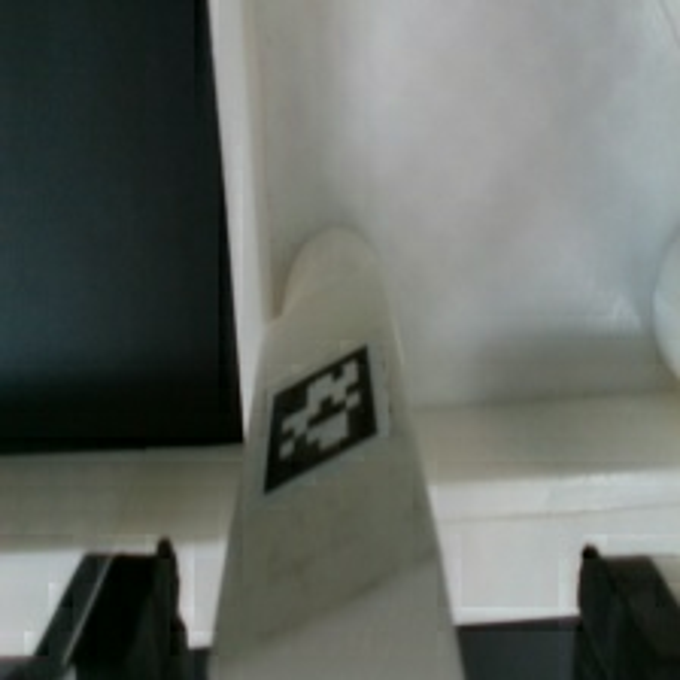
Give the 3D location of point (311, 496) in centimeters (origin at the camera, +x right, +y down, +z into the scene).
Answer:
(-0.5, 1.4, 7.3)

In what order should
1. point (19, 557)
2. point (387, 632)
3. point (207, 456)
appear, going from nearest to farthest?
point (387, 632) < point (19, 557) < point (207, 456)

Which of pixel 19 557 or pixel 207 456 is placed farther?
pixel 207 456

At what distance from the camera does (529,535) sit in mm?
136

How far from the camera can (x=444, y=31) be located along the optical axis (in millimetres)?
130

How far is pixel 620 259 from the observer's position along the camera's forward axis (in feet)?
0.48

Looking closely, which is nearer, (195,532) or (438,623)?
(438,623)

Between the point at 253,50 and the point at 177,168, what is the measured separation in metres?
0.03

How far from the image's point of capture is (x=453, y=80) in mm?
133

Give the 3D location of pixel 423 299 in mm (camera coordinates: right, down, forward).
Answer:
(24, -6, 147)

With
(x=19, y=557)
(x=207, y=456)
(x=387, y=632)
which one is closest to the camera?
(x=387, y=632)

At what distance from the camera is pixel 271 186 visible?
137 millimetres

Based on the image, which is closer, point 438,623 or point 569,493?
point 438,623

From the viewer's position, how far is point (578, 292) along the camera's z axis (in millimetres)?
148

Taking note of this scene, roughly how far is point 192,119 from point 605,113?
0.381 ft

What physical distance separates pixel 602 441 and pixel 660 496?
0.66 inches

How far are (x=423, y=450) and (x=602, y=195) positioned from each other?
2.66 inches

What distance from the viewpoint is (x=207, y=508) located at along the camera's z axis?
13.7 centimetres

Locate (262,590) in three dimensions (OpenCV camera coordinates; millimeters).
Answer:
(-11, 19, 65)

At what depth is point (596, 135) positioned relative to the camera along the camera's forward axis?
0.14 meters

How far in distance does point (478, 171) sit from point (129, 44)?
3.86 inches

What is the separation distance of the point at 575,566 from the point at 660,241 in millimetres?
61

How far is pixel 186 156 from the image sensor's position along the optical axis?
13.5 cm
